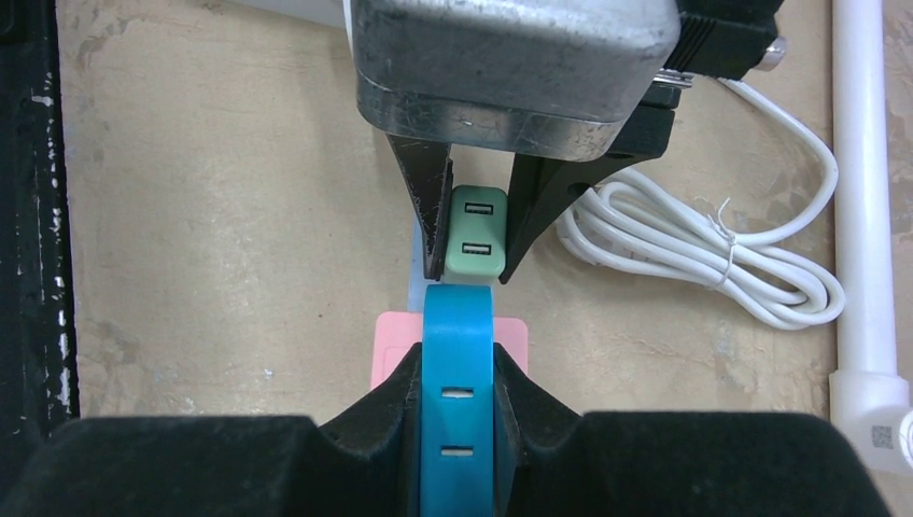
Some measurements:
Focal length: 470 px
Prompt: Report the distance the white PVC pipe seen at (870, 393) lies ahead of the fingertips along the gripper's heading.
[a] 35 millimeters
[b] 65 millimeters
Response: a

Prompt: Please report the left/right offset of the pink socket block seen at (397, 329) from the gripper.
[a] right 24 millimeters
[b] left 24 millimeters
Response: b

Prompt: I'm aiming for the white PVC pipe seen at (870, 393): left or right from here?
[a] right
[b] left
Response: a

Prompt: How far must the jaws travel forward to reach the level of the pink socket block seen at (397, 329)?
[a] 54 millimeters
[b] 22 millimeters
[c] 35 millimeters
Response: b

